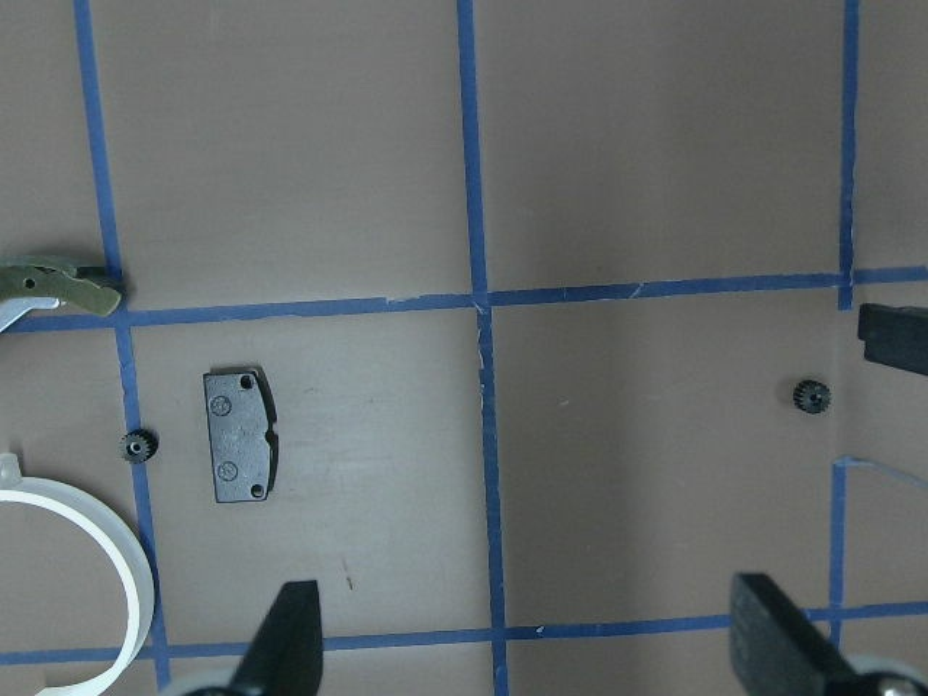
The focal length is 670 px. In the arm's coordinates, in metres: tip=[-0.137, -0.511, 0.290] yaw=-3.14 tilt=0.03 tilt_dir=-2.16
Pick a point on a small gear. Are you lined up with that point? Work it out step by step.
Small gear: at (139, 445)
Going straight down, the gripper lands at: (483, 395)
Gap right in the picture ≈ -0.230 m
Gap up in the picture ≈ -0.029 m
Picture right, in the arm's axes = (cos(yaw), sin(yaw)) = (cos(-3.14), sin(-3.14)) = (-1.000, -0.002)
Picture up, in the arm's axes = (-sin(yaw), cos(yaw)) = (0.002, -1.000)
Move = gap right × picture right + gap up × picture up = -0.230 × (-1.000, -0.002) + (-0.029) × (0.002, -1.000) = (0.230, 0.029) m
New position = tip + move = (-0.137, -0.511) + (0.230, 0.029) = (0.093, -0.482) m
Distance to move = √(0.230² + 0.029²) = 0.232 m
Lined up (within 0.02 m)? 0.232 ≥ 0.02, so no
